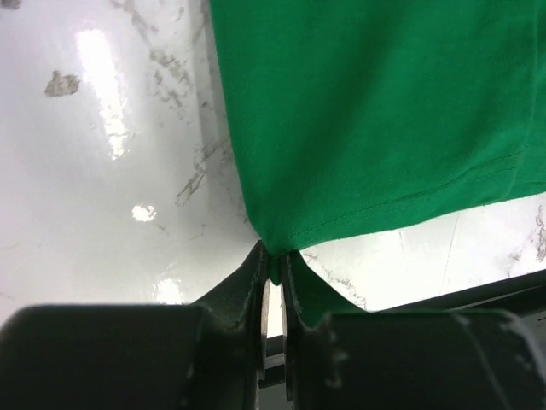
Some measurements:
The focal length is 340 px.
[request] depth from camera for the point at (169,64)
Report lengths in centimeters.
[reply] 11
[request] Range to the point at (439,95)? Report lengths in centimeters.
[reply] 13
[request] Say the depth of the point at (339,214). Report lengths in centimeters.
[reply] 14
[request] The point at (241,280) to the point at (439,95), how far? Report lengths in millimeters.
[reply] 106
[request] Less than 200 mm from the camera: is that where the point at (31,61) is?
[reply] yes
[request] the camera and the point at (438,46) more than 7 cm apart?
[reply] yes
